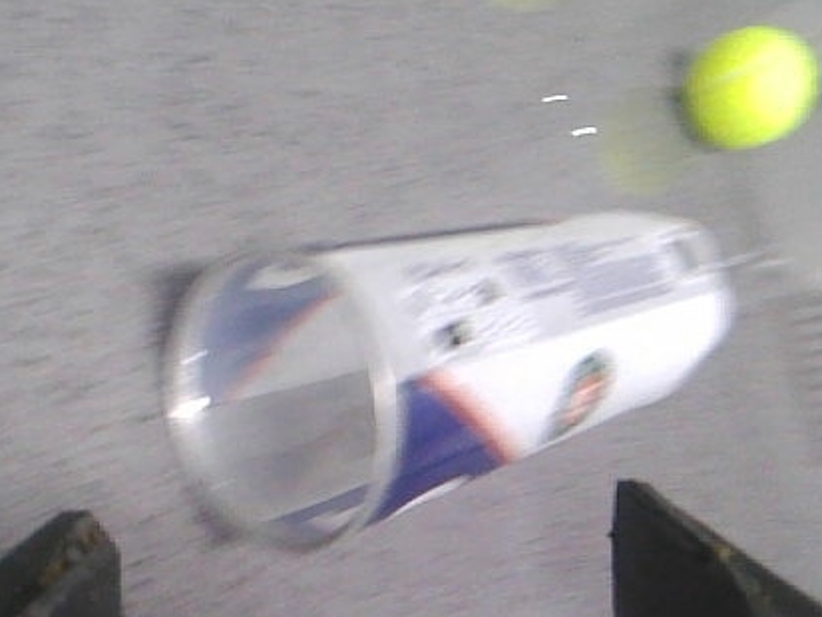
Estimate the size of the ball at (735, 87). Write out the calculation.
True size ~ 7.5 cm
Opposite edges: (683, 87), (819, 87)
Apparent size = 819 - 683 = 136 px
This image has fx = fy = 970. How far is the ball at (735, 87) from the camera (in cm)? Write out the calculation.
Distance = focal length * true size / apparent size = 970 * 7.5 / 136 = 53.5 cm
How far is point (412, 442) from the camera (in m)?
0.218
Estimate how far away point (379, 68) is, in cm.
37.8
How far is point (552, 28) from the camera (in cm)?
49.0
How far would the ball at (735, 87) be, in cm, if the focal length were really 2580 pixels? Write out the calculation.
Distance = focal length * true size / apparent size = 2580 * 7.5 / 136 = 142.3 cm
